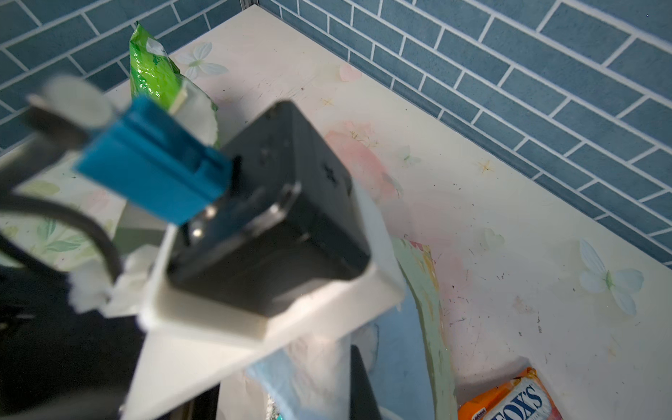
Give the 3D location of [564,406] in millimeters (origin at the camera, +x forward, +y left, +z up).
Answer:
(314, -309, -247)

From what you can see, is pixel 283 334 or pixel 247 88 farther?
pixel 247 88

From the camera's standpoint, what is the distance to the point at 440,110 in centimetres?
51.3

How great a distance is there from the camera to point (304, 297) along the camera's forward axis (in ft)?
0.196

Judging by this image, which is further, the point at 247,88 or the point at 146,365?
the point at 247,88

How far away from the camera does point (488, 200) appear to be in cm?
43.3

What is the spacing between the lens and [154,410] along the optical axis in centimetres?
6.7

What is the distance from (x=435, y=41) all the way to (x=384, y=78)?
0.441ft

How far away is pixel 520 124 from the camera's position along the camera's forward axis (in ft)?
1.408

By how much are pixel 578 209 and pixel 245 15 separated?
32.48 inches

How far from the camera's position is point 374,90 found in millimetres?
526

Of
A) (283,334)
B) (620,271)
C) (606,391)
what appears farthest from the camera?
(620,271)

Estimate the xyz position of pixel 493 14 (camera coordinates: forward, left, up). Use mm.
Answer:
(360, -229, 265)

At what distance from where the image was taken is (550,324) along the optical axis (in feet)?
1.168

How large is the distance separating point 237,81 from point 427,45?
38.0 centimetres

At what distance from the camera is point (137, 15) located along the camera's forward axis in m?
0.502

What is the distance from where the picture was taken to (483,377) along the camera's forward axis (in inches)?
12.72

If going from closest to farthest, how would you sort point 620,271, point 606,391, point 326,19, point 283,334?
point 283,334 < point 606,391 < point 620,271 < point 326,19

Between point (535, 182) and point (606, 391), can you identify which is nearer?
point (606, 391)

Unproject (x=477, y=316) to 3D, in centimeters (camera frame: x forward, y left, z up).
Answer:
(35.4, -21.0, -14.8)

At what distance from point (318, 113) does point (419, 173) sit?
0.228m

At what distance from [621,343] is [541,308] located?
121 millimetres

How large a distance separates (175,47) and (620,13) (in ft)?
2.552
